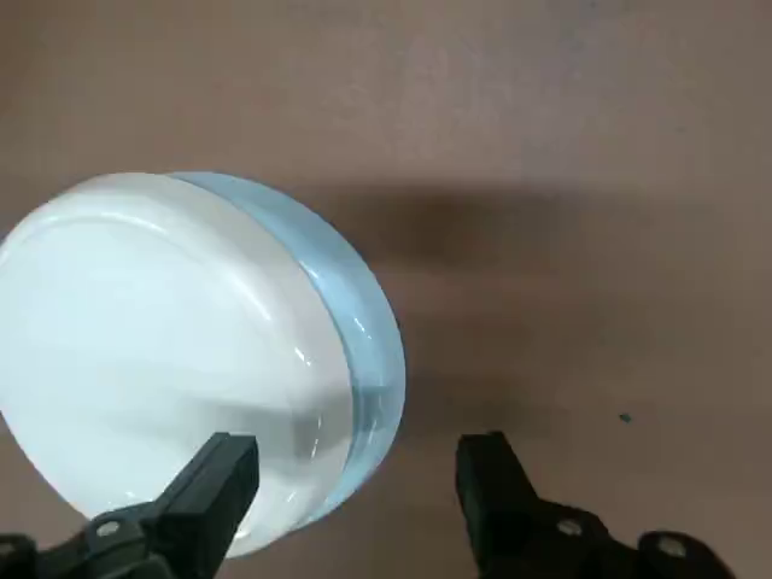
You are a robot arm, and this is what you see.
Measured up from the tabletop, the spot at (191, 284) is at 4.8 centimeters.
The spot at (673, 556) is 11.8 centimeters above the tabletop.
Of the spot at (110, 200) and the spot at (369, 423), the spot at (369, 423) is lower.
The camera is 18.8 centimeters above the tabletop.
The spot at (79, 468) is 4.7 centimeters above the tabletop.
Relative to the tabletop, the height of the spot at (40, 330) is 4.6 centimeters.
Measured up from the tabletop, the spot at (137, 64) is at 0.0 centimeters.
